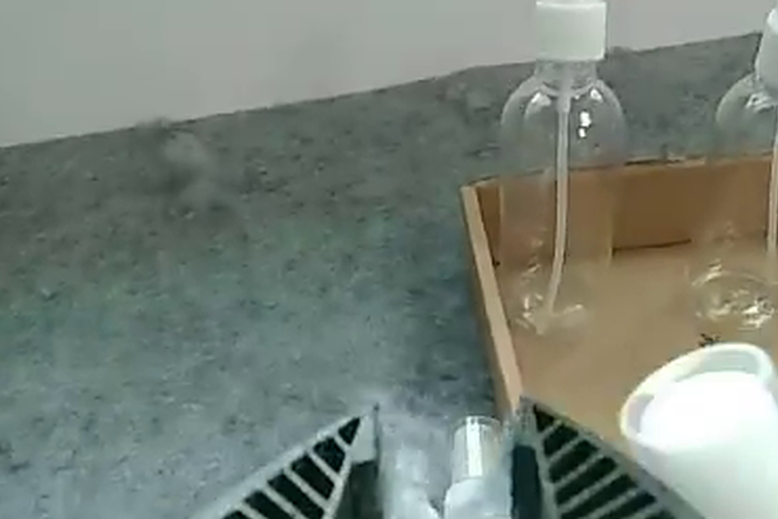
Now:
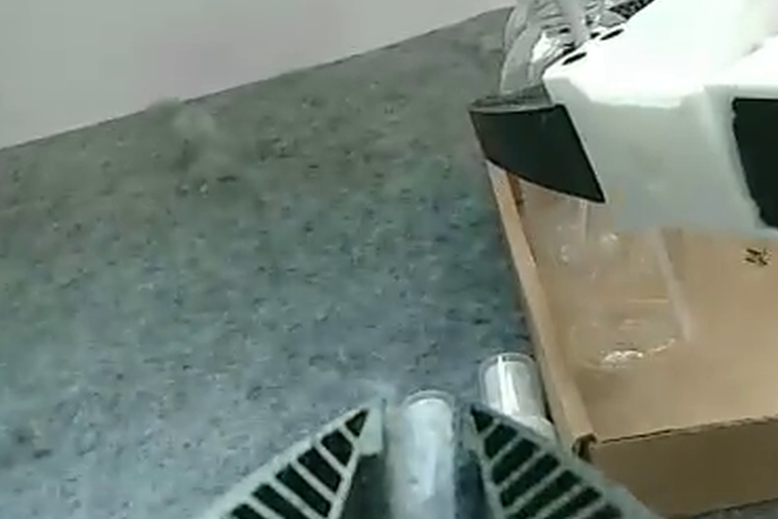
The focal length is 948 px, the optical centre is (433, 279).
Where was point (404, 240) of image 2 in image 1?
[382, 289]
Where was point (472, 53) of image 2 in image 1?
[458, 108]
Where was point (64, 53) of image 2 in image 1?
[63, 66]
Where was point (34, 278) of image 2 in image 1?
[17, 288]
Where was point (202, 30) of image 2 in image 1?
[201, 58]
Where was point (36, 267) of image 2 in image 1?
[20, 277]
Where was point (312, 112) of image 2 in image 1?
[300, 149]
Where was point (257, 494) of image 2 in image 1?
on the gripper
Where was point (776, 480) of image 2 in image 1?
out of view
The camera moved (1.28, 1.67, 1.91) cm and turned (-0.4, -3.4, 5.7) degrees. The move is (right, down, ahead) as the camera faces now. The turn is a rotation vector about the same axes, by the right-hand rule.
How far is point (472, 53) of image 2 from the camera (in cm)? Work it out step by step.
In image 1: (458, 108)
Lens distortion: small
Corrected for the turn = (458, 108) rotated by (0.4, 3.4, -5.7) degrees = (497, 96)
Disparity in y = 96 - 53 = 43 px
Pixels from centre = 96 - 279 = -183 px
Depth = (focal length * move down - pixels from centre * move ahead) / disparity = (948 * 1.67 - (-183) * 1.91) / 43 = (1583.16 - (-349.53)) / 43 = 1932.69 / 43 = 44.9 cm
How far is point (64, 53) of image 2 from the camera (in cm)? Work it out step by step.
In image 1: (63, 66)
Lens distortion: small
Corrected for the turn = (63, 66) rotated by (0.4, 3.4, -5.7) degrees = (107, 98)
Disparity in y = 98 - 53 = 45 px
Pixels from centre = 98 - 279 = -181 px
Depth = (focal length * move down - pixels from centre * move ahead) / disparity = (948 * 1.67 - (-181) * 1.91) / 45 = (1583.16 - (-345.71)) / 45 = 1928.87 / 45 = 42.9 cm
